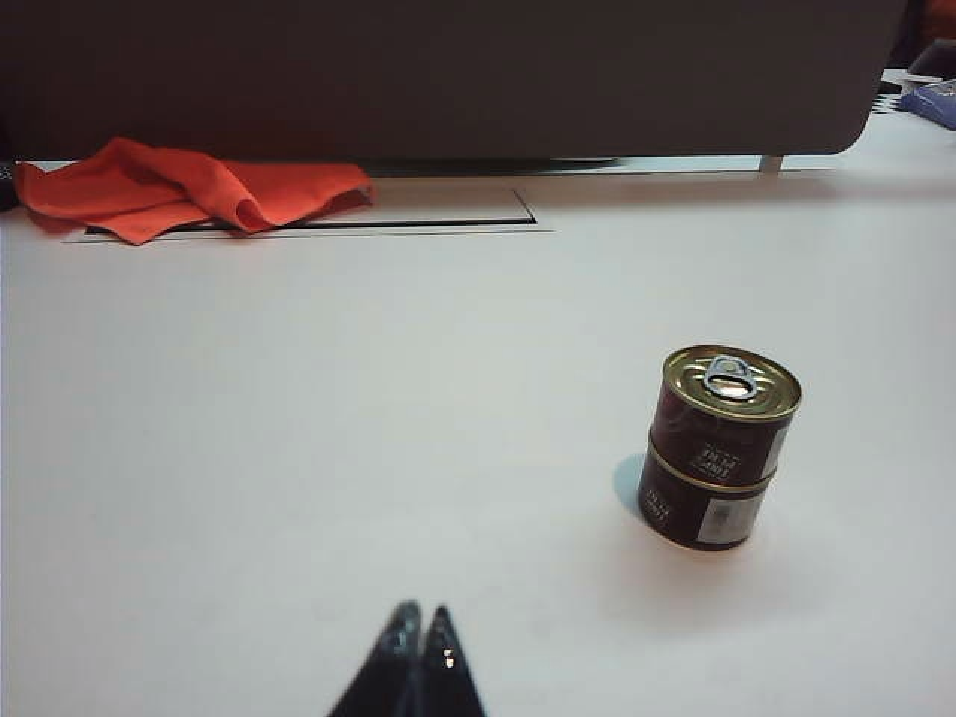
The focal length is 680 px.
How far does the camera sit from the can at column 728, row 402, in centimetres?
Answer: 26.2 centimetres.
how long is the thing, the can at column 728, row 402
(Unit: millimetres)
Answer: 87 millimetres.
